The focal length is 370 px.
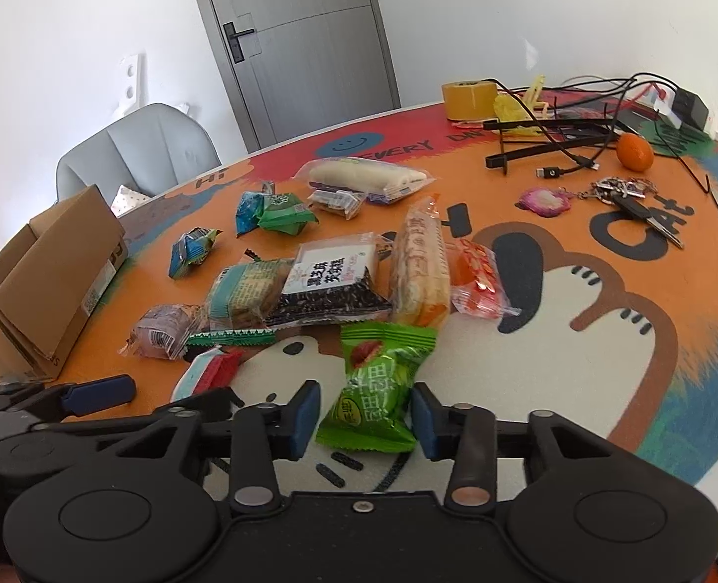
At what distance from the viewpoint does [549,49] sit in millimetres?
666

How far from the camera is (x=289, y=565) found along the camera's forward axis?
0.133 feet

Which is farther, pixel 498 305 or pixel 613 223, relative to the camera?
pixel 613 223

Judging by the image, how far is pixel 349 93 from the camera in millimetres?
1824

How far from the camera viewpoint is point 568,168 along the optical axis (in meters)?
0.313

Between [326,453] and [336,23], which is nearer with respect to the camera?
[326,453]

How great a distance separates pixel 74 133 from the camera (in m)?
1.461

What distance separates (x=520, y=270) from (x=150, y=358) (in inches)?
10.43

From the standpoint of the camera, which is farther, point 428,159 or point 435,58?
point 435,58

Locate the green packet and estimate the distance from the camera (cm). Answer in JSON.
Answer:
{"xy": [376, 388], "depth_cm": 13.2}

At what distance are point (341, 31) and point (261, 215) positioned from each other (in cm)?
184.8

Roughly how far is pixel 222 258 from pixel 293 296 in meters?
0.151

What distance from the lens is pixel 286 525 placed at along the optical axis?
0.160ft

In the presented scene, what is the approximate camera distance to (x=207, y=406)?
16.8 cm

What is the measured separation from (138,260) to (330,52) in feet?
5.836

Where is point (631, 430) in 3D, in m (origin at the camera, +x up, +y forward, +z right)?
(-0.063, 0.126, 0.125)

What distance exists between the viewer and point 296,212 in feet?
0.984

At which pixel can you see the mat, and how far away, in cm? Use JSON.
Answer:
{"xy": [575, 371], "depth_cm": 15.9}

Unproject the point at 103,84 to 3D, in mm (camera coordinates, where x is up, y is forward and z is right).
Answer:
(1112, 1376, -1356)
